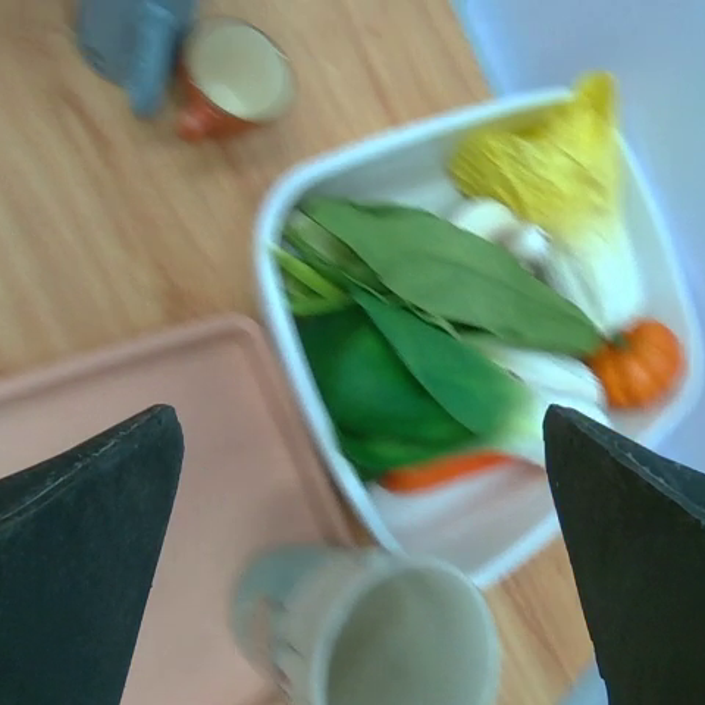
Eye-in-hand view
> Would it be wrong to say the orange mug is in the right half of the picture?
yes
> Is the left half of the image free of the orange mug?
no
